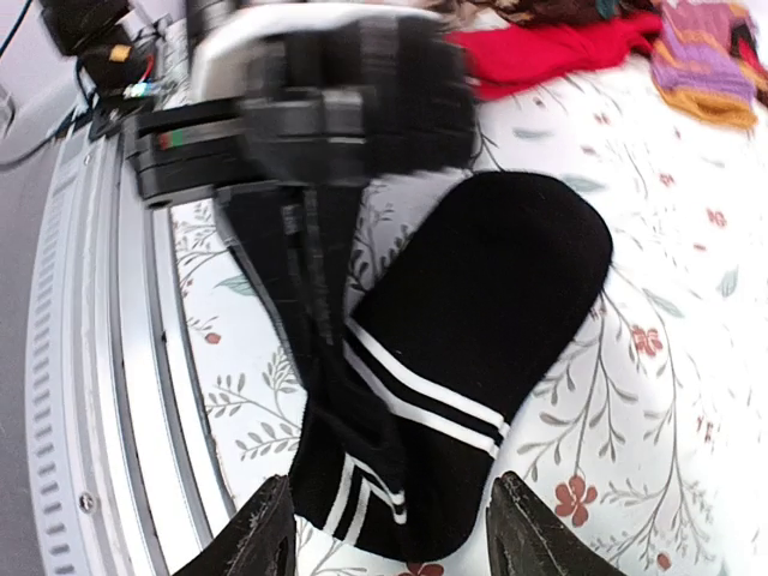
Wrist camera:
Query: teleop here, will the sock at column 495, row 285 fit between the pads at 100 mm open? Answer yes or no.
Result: yes
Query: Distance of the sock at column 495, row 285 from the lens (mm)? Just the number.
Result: 165
